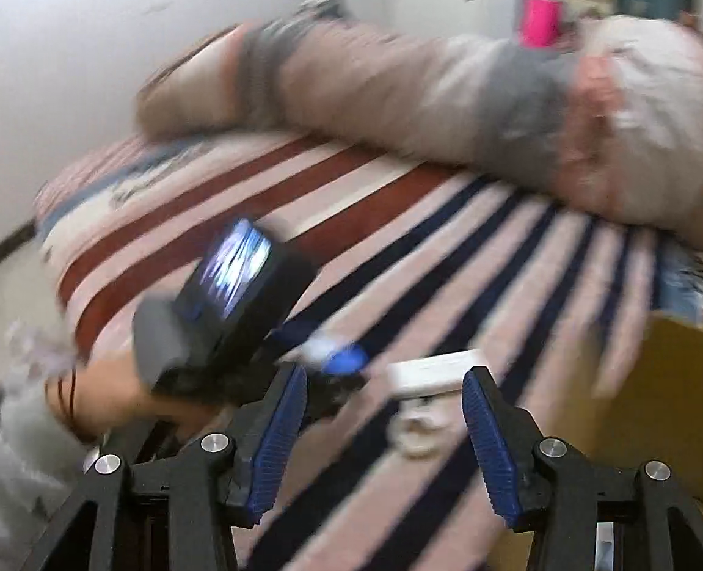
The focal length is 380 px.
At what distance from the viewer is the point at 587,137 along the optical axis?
0.465 meters

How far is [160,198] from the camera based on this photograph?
24.67 inches

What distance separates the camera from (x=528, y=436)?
0.078m

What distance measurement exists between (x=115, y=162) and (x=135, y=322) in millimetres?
826

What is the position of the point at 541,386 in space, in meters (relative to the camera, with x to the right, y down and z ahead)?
(0.179, 0.098, 0.316)

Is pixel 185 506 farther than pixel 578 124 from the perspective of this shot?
No

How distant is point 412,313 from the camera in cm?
39.8

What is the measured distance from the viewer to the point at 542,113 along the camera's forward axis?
48.8 centimetres

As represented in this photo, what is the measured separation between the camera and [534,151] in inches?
20.56

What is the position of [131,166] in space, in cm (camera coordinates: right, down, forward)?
(-53.3, -28.0, 76.1)

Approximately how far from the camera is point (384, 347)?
0.367 m

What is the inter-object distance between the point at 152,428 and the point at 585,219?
2.111ft

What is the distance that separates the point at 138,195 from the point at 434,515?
726 millimetres

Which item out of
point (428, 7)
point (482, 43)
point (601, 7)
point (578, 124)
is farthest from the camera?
point (428, 7)

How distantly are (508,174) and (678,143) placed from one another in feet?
0.994

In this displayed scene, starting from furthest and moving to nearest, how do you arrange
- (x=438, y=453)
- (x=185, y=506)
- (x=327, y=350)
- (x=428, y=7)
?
(x=428, y=7)
(x=327, y=350)
(x=438, y=453)
(x=185, y=506)

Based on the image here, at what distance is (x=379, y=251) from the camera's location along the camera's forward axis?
484 millimetres

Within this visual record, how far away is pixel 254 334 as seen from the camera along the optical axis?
0.687 ft

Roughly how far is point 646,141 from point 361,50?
52.2 centimetres

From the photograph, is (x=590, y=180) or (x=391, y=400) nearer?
(x=391, y=400)

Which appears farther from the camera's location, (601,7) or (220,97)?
(601,7)

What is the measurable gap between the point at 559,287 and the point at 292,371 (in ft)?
1.342

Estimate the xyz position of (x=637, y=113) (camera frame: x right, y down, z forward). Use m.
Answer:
(0.397, -0.243, 0.373)
